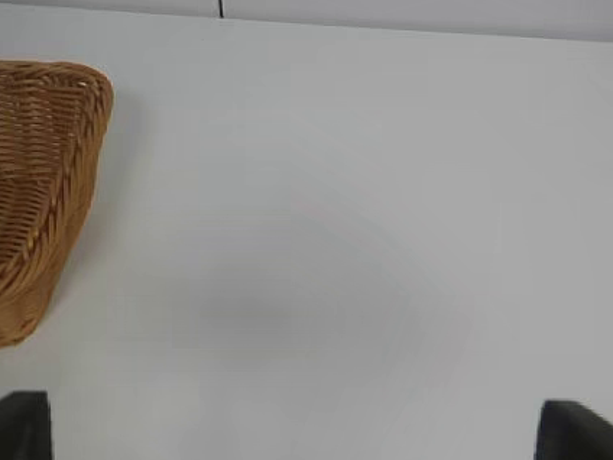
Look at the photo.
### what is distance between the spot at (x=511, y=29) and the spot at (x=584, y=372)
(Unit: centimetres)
36.7cm

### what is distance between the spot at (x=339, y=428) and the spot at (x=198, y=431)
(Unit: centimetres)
7.4cm

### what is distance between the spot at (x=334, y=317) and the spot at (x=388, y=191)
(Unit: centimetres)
12.2cm

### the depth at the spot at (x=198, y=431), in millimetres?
387mm

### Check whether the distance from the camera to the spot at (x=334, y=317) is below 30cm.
no

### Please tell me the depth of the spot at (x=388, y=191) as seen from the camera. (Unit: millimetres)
528mm

